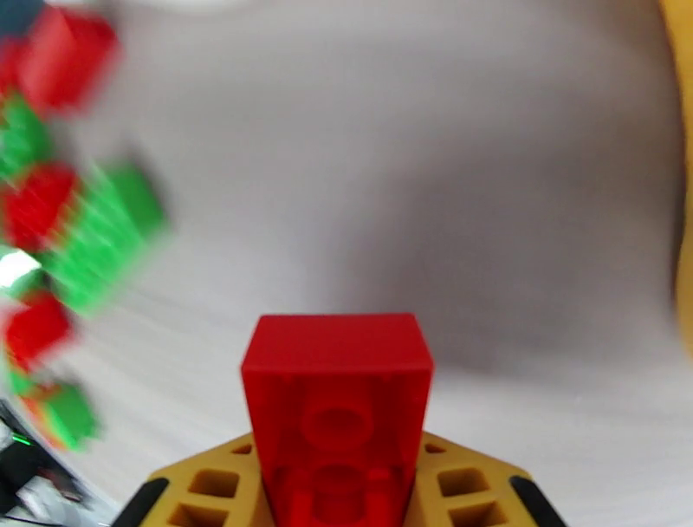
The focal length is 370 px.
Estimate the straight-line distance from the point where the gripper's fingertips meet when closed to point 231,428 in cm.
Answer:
7.7

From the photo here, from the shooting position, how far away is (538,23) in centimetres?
7.5

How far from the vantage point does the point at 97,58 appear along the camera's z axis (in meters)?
0.102

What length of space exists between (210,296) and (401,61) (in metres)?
0.101

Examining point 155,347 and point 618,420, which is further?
point 155,347

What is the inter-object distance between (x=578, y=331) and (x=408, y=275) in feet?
0.192

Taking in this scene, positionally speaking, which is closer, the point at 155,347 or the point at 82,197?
the point at 82,197

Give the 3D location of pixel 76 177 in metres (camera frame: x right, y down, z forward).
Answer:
(-0.123, -0.041, 0.127)

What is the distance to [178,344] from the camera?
13.7 cm

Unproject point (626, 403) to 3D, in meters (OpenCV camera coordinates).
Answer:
(0.105, 0.051, 0.094)

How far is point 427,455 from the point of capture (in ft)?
0.239

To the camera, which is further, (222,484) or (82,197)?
(82,197)

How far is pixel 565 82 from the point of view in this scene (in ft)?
0.256

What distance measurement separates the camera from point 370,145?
0.323ft

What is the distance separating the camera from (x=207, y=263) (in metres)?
0.123

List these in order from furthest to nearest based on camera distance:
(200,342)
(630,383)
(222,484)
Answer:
(200,342)
(630,383)
(222,484)

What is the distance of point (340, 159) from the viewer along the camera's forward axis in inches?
4.01

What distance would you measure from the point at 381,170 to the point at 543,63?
0.195 ft

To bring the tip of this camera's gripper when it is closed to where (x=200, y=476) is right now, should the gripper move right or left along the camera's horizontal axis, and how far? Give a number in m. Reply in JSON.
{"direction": "left", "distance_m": 0.034}

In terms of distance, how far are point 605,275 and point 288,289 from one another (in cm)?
10.1

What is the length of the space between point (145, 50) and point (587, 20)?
0.524ft

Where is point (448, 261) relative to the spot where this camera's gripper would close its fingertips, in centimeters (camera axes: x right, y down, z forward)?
(2.7, -5.1, 1.1)

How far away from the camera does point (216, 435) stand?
14.7cm

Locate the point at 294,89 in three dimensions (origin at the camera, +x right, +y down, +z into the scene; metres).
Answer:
(-0.015, -0.053, 0.099)

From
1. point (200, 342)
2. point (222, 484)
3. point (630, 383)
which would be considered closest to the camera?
point (222, 484)

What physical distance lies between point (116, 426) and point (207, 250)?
152 millimetres

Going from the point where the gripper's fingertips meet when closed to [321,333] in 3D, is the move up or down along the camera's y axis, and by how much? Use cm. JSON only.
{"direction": "up", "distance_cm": 3.7}
